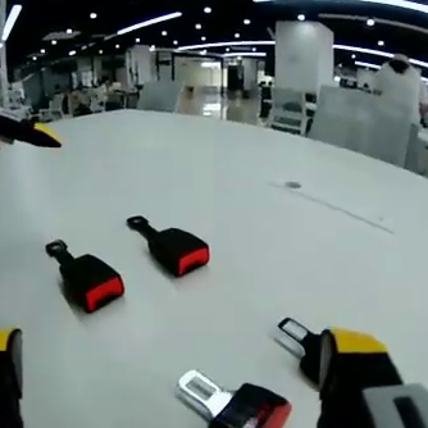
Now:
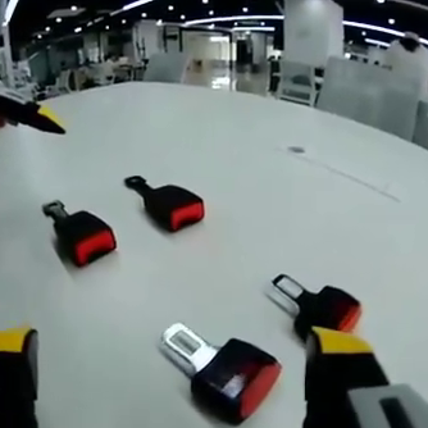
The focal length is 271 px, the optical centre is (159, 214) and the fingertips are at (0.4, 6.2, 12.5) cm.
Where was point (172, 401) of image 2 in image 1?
out of view
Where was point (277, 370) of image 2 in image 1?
[288, 410]
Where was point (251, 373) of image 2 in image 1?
[265, 414]
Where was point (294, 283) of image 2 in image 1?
[298, 326]
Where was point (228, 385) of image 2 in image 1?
[245, 427]
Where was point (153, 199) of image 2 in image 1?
[157, 242]
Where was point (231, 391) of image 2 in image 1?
out of view
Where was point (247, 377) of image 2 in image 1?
[261, 417]
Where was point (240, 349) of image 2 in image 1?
[253, 392]
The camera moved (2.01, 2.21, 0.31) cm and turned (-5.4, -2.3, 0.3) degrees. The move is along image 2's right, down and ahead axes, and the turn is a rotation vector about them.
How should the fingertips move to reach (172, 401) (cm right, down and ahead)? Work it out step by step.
Match in image 1: out of view, so can't triangulate
Depth by eye ~ 15.1 cm
Right of the camera ~ 0.9 cm
Down from the camera ~ 12.6 cm
From the fingertips = (right, down, depth) - fingertips = (0.9, 12.6, 15.1) - (0.4, 6.2, 12.5) = (0.5, 6.4, 2.6) cm
Between the fingers? no
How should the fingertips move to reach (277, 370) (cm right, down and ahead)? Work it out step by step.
Match in image 1: (288, 410)
Lens distortion: too large to triangulate
Depth by eye ~ 14.2 cm
Right of the camera ~ 7.6 cm
Down from the camera ~ 10.1 cm
From the fingertips = (right, down, depth) - fingertips = (7.6, 10.1, 14.2) - (0.4, 6.2, 12.5) = (7.2, 3.9, 1.7) cm
Between the fingers? no
